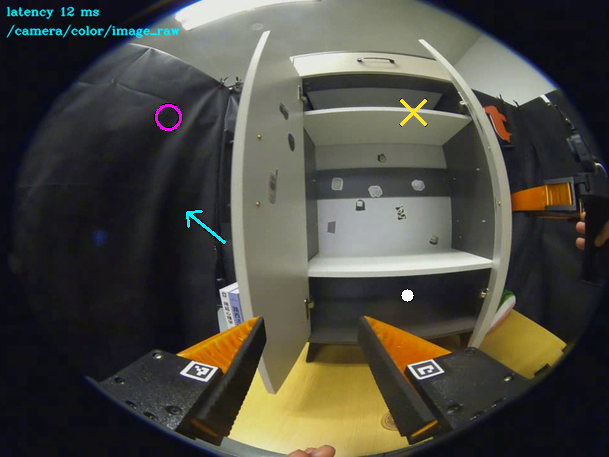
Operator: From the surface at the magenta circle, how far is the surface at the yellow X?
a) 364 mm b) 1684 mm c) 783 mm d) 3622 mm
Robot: c)
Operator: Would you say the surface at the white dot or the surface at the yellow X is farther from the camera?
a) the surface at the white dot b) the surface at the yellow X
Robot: a)
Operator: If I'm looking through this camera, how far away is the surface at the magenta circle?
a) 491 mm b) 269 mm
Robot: a)
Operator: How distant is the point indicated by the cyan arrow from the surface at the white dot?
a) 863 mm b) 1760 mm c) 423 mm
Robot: a)
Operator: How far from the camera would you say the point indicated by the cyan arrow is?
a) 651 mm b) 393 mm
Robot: a)
